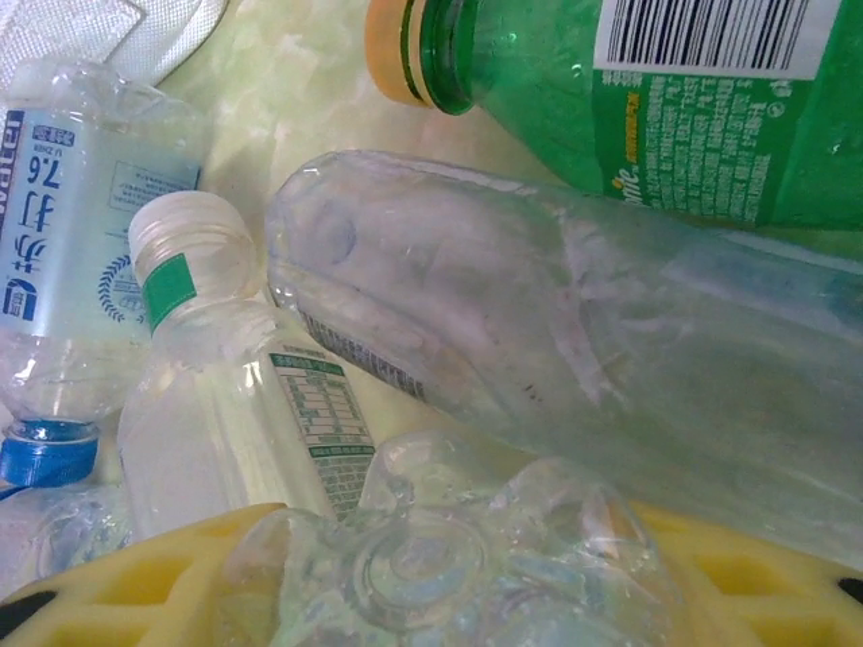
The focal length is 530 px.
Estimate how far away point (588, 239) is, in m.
0.093
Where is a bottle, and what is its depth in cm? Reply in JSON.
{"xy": [97, 142], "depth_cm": 17.9}
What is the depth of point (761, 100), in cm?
7.4
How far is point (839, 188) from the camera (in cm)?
7.7
